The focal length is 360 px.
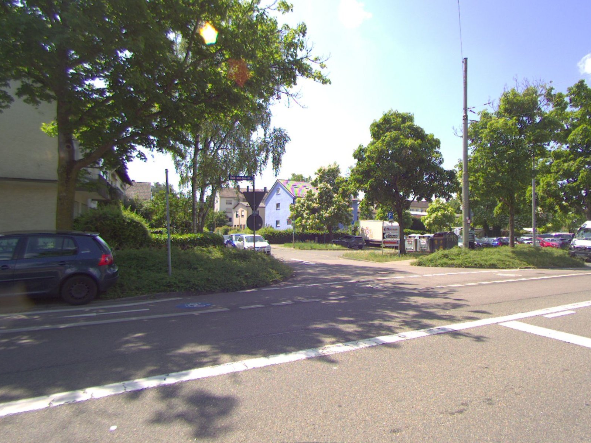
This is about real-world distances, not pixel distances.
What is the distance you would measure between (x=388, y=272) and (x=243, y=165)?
34.3 feet

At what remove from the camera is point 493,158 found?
18.8m

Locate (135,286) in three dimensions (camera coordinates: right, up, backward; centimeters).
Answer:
(-389, -153, -904)

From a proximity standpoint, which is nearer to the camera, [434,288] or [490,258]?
[434,288]

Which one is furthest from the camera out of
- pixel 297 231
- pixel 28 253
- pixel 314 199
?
pixel 297 231

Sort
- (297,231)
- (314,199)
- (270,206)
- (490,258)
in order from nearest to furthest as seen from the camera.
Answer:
(490,258)
(314,199)
(297,231)
(270,206)

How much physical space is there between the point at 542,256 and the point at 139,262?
1899 cm

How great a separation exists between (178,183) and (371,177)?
12.2 meters

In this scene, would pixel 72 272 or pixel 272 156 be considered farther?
pixel 272 156

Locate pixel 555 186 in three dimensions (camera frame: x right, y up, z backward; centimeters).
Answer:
(1782, 228, -2408)

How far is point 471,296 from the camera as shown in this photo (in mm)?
7832

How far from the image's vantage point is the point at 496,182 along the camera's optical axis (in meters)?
22.8

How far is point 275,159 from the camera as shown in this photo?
789 inches

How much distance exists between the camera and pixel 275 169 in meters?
20.0

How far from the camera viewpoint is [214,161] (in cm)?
1689

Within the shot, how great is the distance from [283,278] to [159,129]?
5824 mm

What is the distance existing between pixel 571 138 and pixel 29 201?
30.8m

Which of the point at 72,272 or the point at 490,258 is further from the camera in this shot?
the point at 490,258

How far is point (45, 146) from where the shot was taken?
15.7m

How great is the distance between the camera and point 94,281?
26.7 ft

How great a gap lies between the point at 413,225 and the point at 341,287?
53.2 m

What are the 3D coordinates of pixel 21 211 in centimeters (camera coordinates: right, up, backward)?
(-1113, 40, -1542)

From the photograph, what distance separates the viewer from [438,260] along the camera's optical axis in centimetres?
1787
